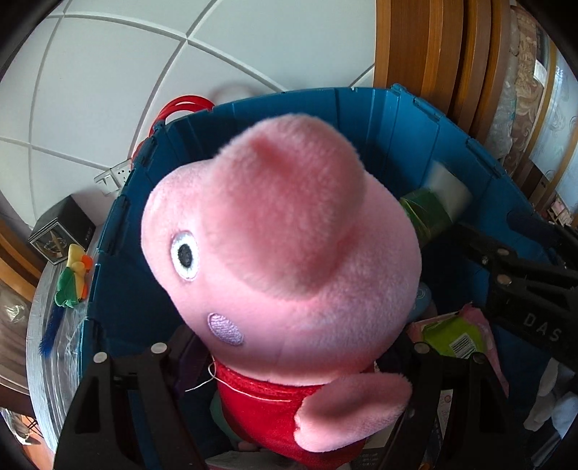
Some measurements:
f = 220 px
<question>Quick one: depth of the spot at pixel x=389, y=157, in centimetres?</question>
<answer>34.7</answer>
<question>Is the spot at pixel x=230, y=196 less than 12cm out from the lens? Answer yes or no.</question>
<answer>yes</answer>
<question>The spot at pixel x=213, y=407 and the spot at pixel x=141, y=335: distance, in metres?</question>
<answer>0.112</answer>
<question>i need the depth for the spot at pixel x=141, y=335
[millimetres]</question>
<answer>136</answer>
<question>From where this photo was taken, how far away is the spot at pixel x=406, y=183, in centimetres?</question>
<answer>32.0</answer>
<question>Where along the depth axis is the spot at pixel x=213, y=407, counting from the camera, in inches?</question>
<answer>6.9</answer>
